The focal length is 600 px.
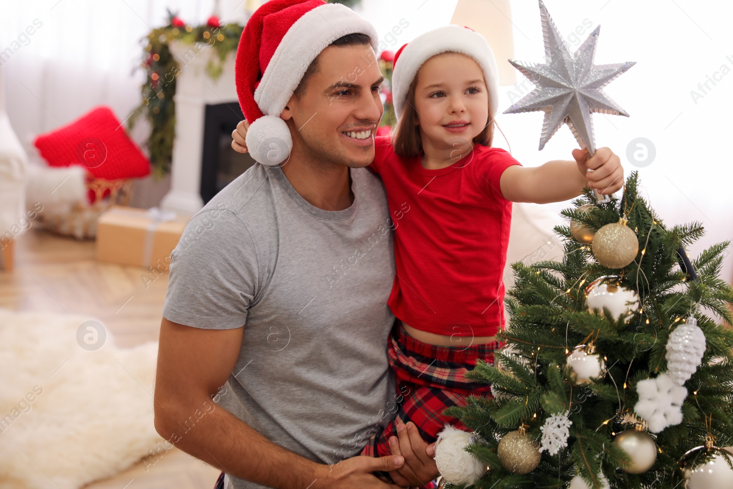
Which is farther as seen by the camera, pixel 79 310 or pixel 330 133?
pixel 79 310

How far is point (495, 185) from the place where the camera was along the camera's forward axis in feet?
4.27

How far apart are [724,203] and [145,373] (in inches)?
127

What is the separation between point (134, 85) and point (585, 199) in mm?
4597

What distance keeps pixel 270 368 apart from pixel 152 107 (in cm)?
371

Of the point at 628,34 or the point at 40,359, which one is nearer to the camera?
the point at 40,359

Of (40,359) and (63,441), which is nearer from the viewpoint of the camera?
(63,441)

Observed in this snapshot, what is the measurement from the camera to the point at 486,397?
1.22m

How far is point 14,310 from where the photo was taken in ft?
10.2

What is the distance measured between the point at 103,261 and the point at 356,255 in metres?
3.13

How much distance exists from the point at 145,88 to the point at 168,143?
1.49 ft

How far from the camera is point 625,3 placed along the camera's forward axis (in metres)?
3.13

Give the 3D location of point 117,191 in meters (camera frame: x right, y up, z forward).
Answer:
(-1.84, 0.39, 4.42)

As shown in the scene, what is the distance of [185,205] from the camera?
4.48m

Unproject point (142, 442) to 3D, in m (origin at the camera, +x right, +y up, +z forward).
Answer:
(-0.84, -0.75, 2.26)

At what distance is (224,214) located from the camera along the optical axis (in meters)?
1.24

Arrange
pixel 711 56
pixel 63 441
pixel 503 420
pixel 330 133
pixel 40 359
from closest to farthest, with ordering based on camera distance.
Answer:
pixel 503 420 → pixel 330 133 → pixel 63 441 → pixel 40 359 → pixel 711 56

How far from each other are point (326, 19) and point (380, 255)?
1.82 feet

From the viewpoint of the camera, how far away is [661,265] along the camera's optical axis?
913mm

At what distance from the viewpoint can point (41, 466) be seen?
6.75ft

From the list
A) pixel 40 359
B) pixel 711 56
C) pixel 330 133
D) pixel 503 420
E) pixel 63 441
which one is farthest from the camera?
pixel 711 56

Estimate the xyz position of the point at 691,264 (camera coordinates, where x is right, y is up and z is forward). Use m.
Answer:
(0.48, -0.03, 0.89)

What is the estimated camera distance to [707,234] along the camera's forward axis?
3447 mm
